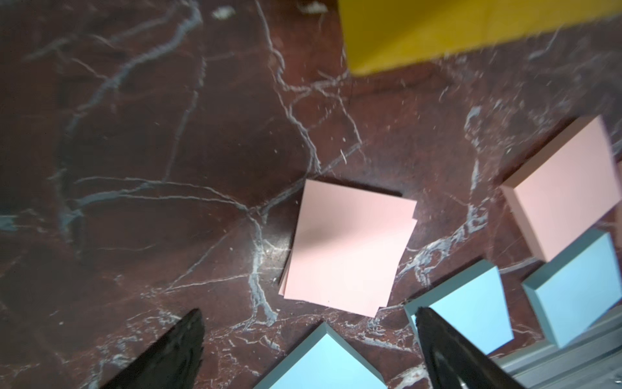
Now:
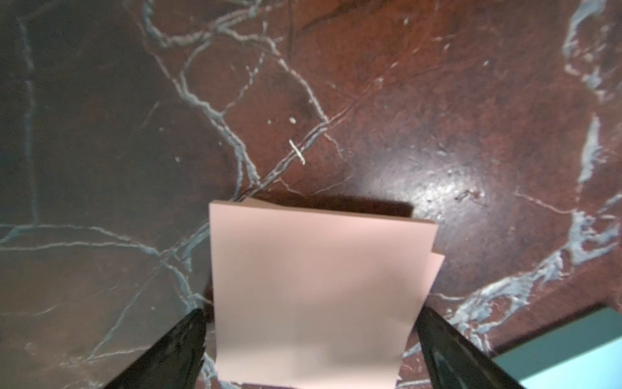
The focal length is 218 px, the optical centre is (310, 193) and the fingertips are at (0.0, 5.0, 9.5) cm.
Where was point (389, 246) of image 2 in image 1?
[394, 212]
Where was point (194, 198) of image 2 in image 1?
[280, 176]
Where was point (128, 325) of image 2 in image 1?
[208, 262]
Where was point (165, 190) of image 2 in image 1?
[263, 168]
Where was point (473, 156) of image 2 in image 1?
[427, 170]
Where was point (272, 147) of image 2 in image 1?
[331, 152]
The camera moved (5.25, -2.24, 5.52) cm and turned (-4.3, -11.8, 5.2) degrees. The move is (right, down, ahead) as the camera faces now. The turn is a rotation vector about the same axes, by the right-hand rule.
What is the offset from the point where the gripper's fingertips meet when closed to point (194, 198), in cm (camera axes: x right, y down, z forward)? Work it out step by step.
Same point in image 1: (280, 176)
Lens distortion: small
Corrected for the turn = (280, 176) rotated by (4.3, 11.8, -5.2) degrees = (323, 160)
Parallax in x = 323 - 194 = 129 px
Pixels from centre = 323 - 310 = 13 px
Depth = (focal length · move right - pixels from centre · move ahead) / parallax = (218 · 5.25 - 13 · 5.52) / 129 = (1144.5 - 71.76) / 129 = 1072.74 / 129 = 8.3 cm
Right of the camera = (x - centre x) · depth / focal length = (194 - 310) · 8.3 / 218 = -4.4 cm
Down from the camera = (y - centre y) · depth / focal length = (198 - 193) · 8.3 / 218 = 0.2 cm
Offset = (right, down, depth) - fingertips = (-4.4, 0.2, 8.3) - (0.0, 5.0, 9.5) = (-4.4, -4.8, -1.2) cm
Between the fingers? no
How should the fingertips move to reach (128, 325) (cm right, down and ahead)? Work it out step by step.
Same point in image 1: (208, 262)
Lens distortion: small
Corrected for the turn = (208, 262) rotated by (4.3, 11.8, -5.2) degrees = (265, 247)
Parallax in x = 265 - 128 = 137 px
Pixels from centre = 265 - 310 = -45 px
Depth = (focal length · move right - pixels from centre · move ahead) / parallax = (218 · 5.25 - (-45) · 5.52) / 137 = (1144.5 - (-248.4)) / 137 = 1392.9 / 137 = 10.2 cm
Right of the camera ≈ -8.5 cm
Down from the camera ≈ 5.8 cm
Offset = (right, down, depth) - fingertips = (-8.5, 5.8, 10.2) - (0.0, 5.0, 9.5) = (-8.5, 0.8, 0.7) cm
Between the fingers? no
